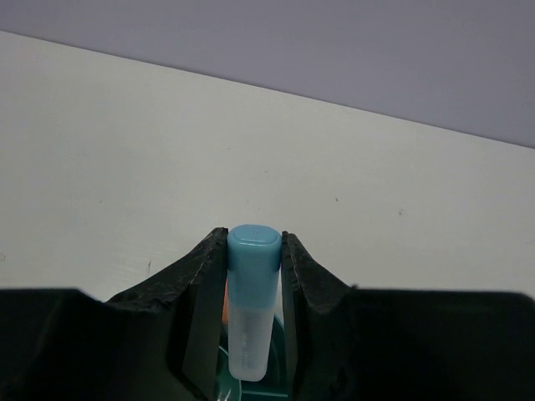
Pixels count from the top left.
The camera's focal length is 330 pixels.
gripper opening for the blue marker (mm)	22
distance from camera to the blue marker (mm)	136
